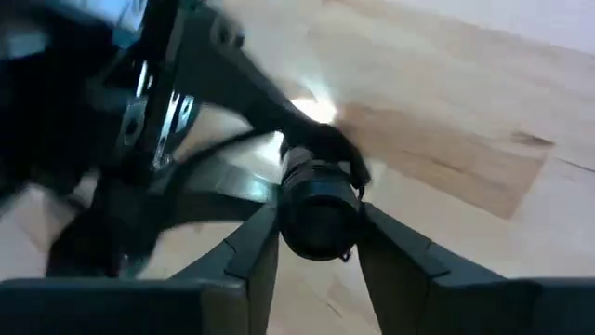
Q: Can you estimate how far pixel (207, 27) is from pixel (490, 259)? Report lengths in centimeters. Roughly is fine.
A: The distance is about 18 cm.
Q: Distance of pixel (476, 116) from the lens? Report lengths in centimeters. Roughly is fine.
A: Around 17 cm.
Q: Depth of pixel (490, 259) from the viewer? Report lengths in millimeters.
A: About 163 mm.
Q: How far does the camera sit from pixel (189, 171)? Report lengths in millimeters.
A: Approximately 119 mm.
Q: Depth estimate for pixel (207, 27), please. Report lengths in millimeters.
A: The depth is 92 mm.
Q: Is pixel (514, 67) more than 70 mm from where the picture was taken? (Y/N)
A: Y
